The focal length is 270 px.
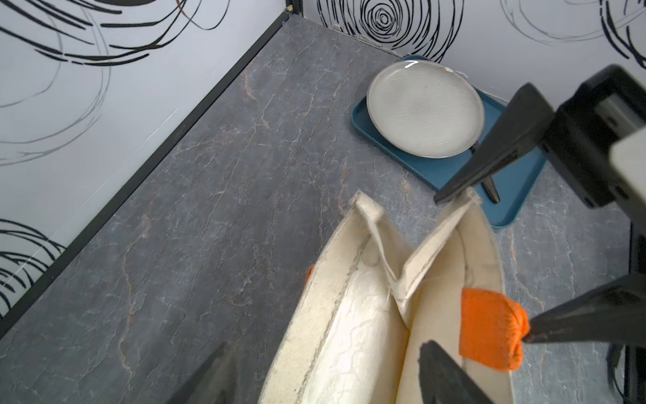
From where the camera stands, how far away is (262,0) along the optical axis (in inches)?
21.42

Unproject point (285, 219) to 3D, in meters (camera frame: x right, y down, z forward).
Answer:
(-0.056, 0.024, 0.407)

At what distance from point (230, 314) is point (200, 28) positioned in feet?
1.417

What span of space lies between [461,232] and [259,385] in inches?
11.32

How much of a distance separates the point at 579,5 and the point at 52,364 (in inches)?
33.68

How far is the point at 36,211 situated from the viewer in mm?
360

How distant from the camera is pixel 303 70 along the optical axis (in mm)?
528

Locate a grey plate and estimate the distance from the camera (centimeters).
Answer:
[425, 108], 47.8 centimeters

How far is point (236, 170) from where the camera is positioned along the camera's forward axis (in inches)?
17.25

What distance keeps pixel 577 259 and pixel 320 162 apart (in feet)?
1.352

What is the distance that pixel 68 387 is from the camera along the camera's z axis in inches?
12.70

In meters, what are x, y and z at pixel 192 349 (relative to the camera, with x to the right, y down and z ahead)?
(-0.161, 0.170, 0.338)

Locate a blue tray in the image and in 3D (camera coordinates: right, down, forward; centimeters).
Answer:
(439, 175), at (19.0, -4.1, 43.1)

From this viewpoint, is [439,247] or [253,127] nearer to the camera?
[439,247]

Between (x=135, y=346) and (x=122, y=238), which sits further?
(x=122, y=238)

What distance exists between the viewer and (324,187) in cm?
42.8

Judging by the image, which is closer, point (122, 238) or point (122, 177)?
point (122, 238)

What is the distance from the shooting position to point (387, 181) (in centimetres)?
43.4

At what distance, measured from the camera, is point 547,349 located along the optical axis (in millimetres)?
342
